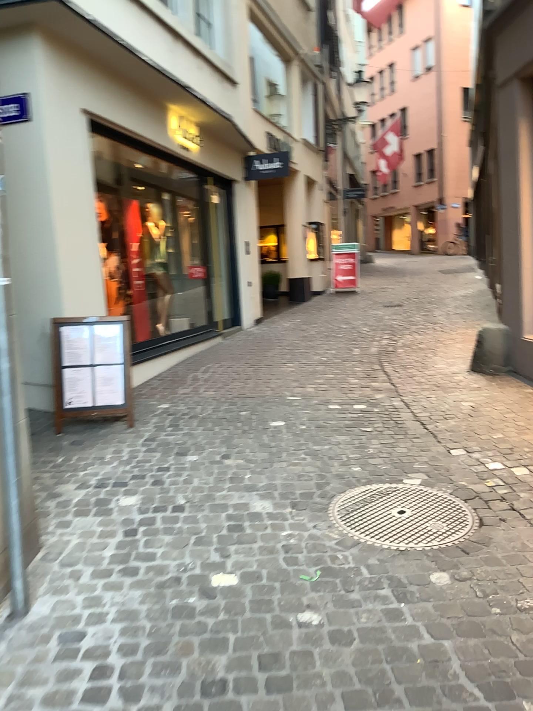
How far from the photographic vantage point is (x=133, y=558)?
2.60 m

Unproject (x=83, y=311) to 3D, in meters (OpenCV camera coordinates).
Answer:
(-1.52, -0.31, 4.96)

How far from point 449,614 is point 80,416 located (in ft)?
10.3

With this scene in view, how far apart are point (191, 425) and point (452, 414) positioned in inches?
78.2

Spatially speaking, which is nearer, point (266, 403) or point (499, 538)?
point (499, 538)

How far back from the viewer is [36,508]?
310 centimetres

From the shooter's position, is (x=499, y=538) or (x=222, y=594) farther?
(x=499, y=538)

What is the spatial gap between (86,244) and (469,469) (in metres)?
3.44

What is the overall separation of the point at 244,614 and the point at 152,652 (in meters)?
0.36

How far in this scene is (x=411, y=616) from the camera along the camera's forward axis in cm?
215

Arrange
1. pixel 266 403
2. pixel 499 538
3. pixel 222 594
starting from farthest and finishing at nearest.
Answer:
pixel 266 403, pixel 499 538, pixel 222 594

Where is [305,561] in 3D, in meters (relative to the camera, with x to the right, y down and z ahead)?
(0.17, 0.92, 2.56)

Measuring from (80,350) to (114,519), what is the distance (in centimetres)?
176

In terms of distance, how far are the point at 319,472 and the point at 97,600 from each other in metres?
1.57

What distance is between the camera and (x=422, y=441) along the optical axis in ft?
13.1

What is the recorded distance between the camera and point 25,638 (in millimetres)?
2119

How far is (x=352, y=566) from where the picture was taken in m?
2.51

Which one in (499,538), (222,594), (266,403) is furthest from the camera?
(266,403)

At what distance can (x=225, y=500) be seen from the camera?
3.17m

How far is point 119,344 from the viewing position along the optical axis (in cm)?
450

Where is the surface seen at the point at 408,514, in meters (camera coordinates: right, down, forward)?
(0.71, 0.83, 2.96)

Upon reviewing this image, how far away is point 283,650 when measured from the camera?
2002 millimetres
